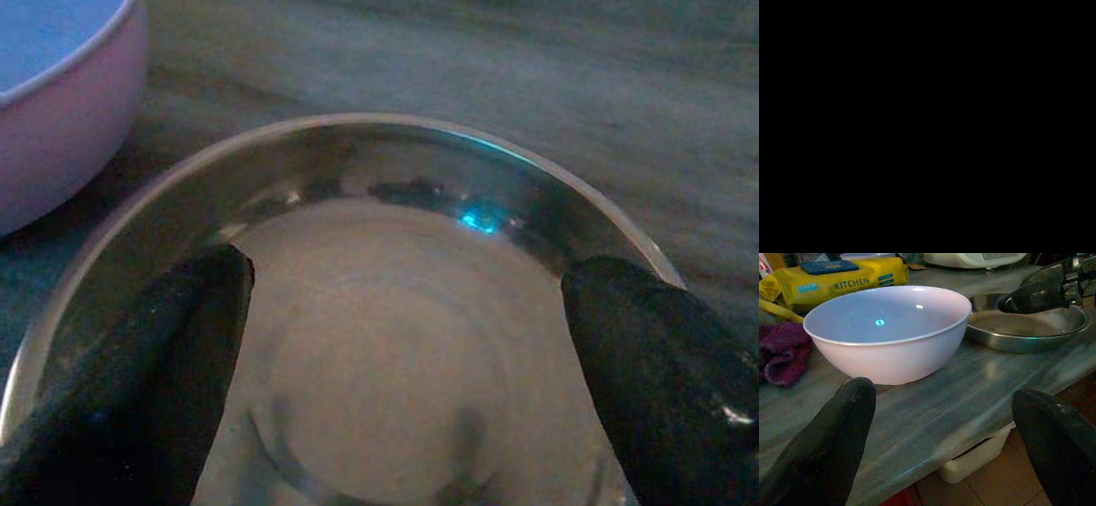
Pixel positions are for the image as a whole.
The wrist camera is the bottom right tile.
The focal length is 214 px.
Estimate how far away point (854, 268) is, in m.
0.391
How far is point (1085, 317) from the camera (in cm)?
22.6
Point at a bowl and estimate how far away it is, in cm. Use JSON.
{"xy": [891, 332], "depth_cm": 23.9}
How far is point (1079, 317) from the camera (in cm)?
23.8
